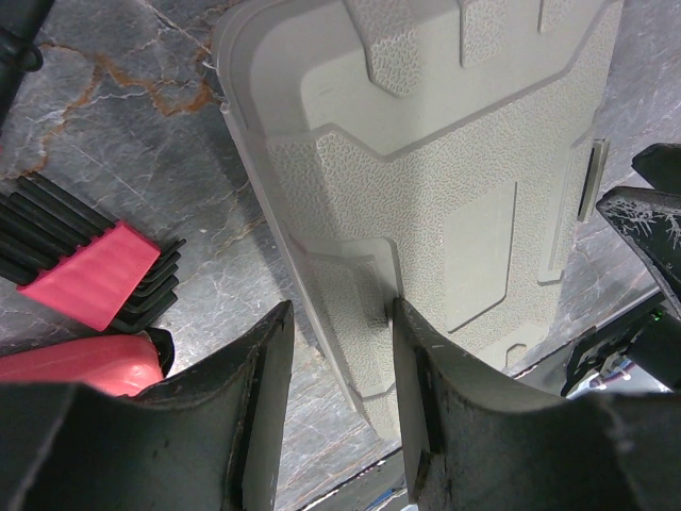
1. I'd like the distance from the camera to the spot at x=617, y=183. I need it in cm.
27.5 centimetres.
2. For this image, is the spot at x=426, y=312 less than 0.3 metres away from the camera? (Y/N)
Y.
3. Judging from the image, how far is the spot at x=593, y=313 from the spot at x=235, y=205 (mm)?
362 millimetres.
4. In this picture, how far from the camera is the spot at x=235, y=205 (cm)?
14.9 centimetres.
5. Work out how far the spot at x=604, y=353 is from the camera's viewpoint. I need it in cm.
42.8 centimetres.
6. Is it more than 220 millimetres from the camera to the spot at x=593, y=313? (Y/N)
Y.
